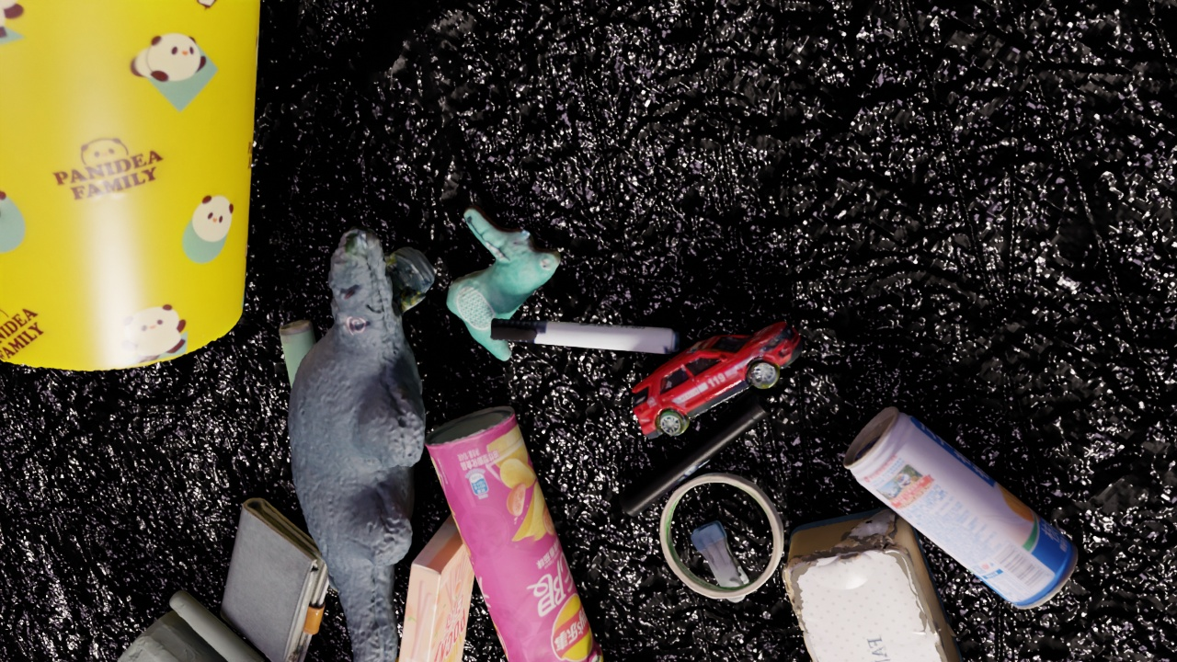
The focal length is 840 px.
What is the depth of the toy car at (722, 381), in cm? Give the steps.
Opposite edges: (634, 416), (797, 331)
Real size ≈ 11.9 cm
Size in pixels = √((797 − 634)² + (416 − 331)²) = 184 px
Depth = focal length × real size / size in pixels = 840 × 11.9 / 184 = 54.3 cm
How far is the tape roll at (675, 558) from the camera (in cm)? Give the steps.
Opposite edges: (721, 473), (721, 599)
Real size ≈ 8.8 cm
Size in pixels = 599 − 473 = 126 px
Depth = focal length × real size / size in pixels = 840 × 8.8 / 126 = 58.7 cm
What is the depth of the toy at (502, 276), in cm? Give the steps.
Opposite edges: (527, 231), (472, 337)
Real size ≈ 8.4 cm
Size in pixels = √((527 − 472)² + (337 − 231)²) = 119 px
Depth = focal length × real size / size in pixels = 840 × 8.4 / 119 = 59.3 cm
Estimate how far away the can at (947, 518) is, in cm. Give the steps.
Opposite edges: (861, 429), (1061, 588)
Real size ≈ 15.7 cm
Size in pixels = √((1061 − 861)² + (588 − 429)²) = 256 px
Depth = focal length × real size / size in pixels = 840 × 15.7 / 256 = 51.5 cm
